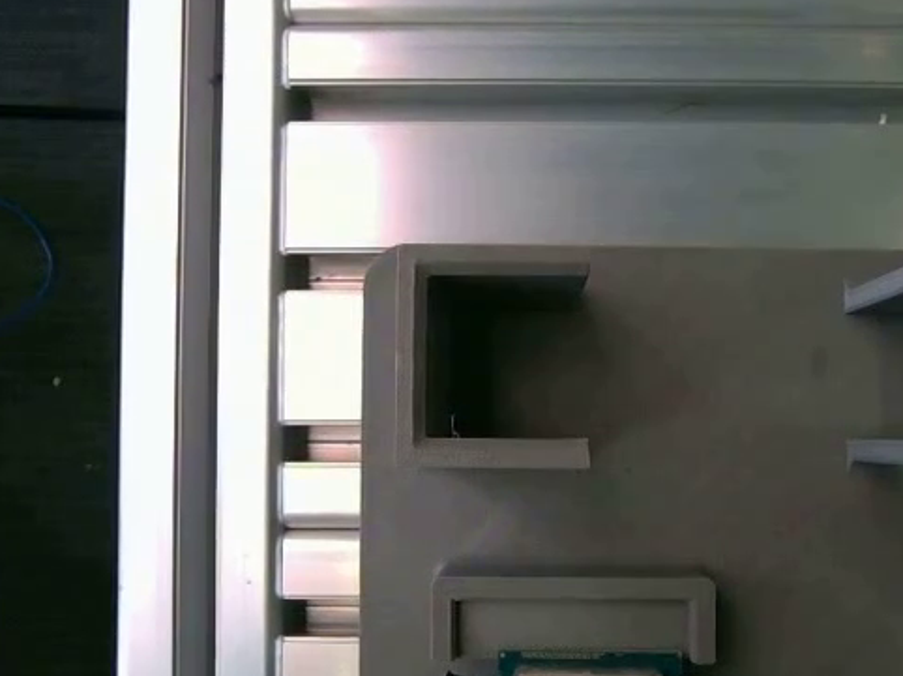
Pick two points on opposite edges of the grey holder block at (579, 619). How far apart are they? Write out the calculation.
Physical size ≈ 5.8 cm
Opposite edges: (431, 618), (714, 620)
Size in pixels = √((714 − 431)² + (620 − 618)²) = 283 px
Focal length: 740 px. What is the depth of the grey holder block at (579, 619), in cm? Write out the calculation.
Depth = focal length × physical size ÷ size in pixels = 740 × 5.8 ÷ 283 = 15.2 cm
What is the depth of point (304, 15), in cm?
17.5
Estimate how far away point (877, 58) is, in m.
0.17
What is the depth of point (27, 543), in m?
1.01
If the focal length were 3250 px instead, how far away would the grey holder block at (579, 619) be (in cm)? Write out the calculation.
Depth = focal length × physical size ÷ size in pixels = 3250 × 5.8 ÷ 283 = 66.6 cm
